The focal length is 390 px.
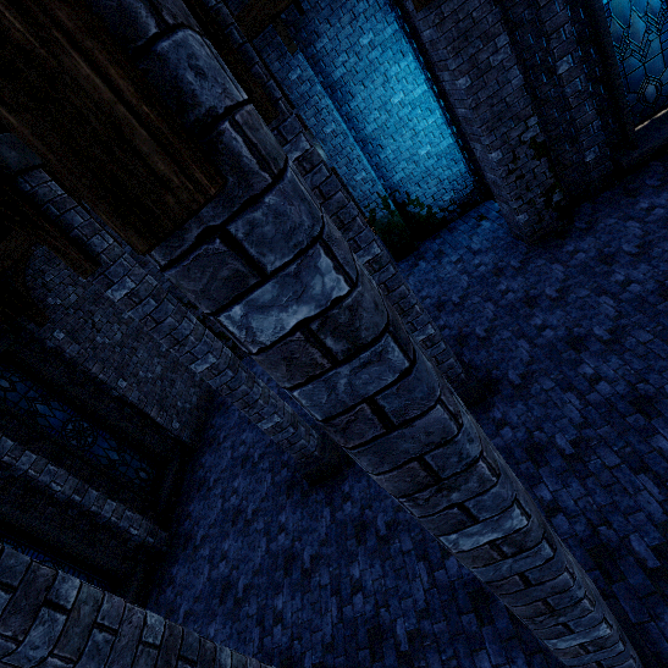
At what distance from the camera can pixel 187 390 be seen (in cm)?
1265

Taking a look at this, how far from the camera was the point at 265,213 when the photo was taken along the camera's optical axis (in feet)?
3.60

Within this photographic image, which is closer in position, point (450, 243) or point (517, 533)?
point (517, 533)

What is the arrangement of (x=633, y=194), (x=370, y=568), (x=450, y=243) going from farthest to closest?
(x=450, y=243) → (x=633, y=194) → (x=370, y=568)

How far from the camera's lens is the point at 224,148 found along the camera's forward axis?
3.29 feet

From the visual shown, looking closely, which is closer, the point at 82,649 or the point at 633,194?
the point at 82,649

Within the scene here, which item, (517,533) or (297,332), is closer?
(297,332)

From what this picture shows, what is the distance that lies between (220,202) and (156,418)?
1112 centimetres

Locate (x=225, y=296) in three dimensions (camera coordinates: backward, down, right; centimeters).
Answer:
(-122, -12, -35)

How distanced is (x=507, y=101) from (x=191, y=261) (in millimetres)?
8445

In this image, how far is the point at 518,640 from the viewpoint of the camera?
445 cm

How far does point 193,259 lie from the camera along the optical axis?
115cm

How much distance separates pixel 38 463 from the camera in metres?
7.53

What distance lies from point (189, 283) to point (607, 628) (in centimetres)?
353

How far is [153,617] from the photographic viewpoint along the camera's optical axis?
3.18 meters

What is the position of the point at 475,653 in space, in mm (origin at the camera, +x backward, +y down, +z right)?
(-4571, 3645, 1606)

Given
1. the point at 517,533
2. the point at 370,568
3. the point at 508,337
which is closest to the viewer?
the point at 517,533

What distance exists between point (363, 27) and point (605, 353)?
9117 mm

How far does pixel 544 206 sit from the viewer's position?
8.62 meters

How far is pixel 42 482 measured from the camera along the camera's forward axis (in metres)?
7.46

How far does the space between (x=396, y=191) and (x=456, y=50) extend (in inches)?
185

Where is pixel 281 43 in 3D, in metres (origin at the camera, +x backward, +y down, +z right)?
(-9.26, -6.99, -1.28)

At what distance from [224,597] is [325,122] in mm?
11014
